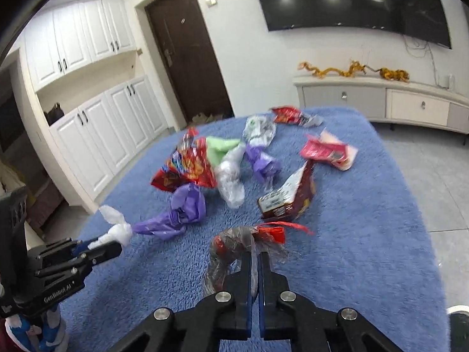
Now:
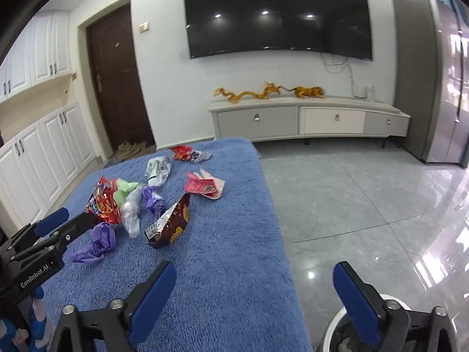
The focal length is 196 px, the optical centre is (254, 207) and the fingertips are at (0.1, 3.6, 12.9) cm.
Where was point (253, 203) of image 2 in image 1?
[392, 181]
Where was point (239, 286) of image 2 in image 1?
[394, 289]
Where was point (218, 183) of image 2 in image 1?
[349, 151]
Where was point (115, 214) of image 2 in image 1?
[207, 176]
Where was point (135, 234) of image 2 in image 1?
[237, 203]
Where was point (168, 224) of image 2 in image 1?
[298, 192]
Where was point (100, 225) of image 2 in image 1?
[186, 187]
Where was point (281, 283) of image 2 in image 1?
[436, 288]
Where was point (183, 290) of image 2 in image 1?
[317, 291]
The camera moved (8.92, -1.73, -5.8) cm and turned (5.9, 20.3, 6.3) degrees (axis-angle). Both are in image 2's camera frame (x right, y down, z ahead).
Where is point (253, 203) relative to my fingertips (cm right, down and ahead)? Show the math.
In image 1: (392, 181)
Lens distortion: too large to triangulate
Depth by eye ≈ 30.5 cm
Right of the camera = (x − centre x) × depth / focal length = (253 − 254) × 30.5 / 196 = -0.2 cm
Down from the camera = (y − centre y) × depth / focal length = (203 − 207) × 30.5 / 196 = -0.6 cm
From the fingertips = (right, down, depth) − fingertips = (-0.2, -0.6, 30.5) − (0.1, 3.6, 12.9) = (-0.3, -4.2, 17.6) cm
Between the fingers? no
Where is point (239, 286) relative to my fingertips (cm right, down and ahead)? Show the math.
In image 1: (394, 289)
Lens distortion: too large to triangulate
Depth by eye ≈ 20.2 cm
Right of the camera ≈ -1.7 cm
Down from the camera ≈ 8.6 cm
From the fingertips = (right, down, depth) − fingertips = (-1.7, 8.6, 20.2) − (0.1, 3.6, 12.9) = (-1.8, 5.0, 7.3) cm
Between the fingers? no
